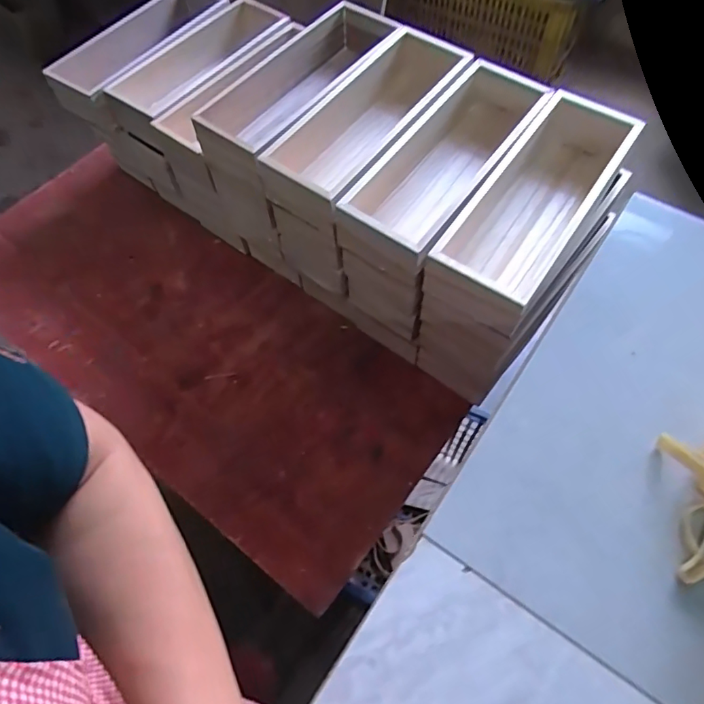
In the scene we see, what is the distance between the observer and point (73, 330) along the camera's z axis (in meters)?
0.746

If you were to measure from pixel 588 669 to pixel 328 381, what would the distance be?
43.6 centimetres

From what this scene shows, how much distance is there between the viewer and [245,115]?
2.072ft

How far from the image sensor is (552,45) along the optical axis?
140.4 cm

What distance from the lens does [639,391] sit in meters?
0.416

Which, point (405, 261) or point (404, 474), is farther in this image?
point (404, 474)

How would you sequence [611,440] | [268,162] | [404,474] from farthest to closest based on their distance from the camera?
[404,474] → [268,162] → [611,440]

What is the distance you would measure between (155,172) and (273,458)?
18.72 inches

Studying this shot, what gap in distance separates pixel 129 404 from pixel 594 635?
579mm

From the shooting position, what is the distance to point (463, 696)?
1.059 feet

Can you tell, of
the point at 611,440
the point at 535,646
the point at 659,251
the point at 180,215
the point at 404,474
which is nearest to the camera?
the point at 535,646

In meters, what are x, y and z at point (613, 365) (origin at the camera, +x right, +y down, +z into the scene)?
(0.217, 0.012, 0.422)

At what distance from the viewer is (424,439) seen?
2.115 ft

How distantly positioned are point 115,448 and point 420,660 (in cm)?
24.0

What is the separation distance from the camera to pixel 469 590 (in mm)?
352

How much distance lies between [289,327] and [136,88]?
1.305 feet

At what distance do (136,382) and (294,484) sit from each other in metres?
0.260

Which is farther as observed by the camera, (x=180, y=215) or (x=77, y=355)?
(x=180, y=215)

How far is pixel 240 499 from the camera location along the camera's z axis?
0.624 metres

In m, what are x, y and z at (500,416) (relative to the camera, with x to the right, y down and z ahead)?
(0.119, 0.052, 0.408)

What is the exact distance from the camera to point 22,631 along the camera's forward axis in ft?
0.651

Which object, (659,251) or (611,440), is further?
(659,251)

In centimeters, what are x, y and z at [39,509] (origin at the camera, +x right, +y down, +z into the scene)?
(-15.4, 7.8, 25.0)
